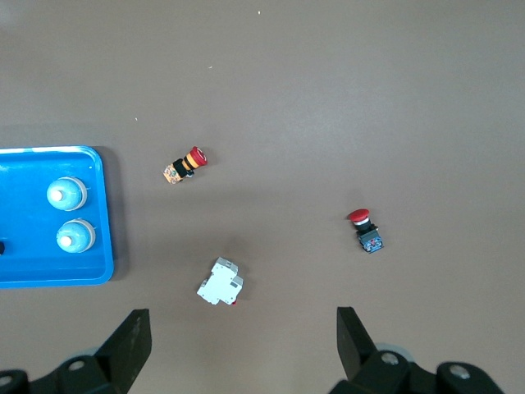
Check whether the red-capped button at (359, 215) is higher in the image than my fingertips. yes
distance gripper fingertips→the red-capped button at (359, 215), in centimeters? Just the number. 44.8
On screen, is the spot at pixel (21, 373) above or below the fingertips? below
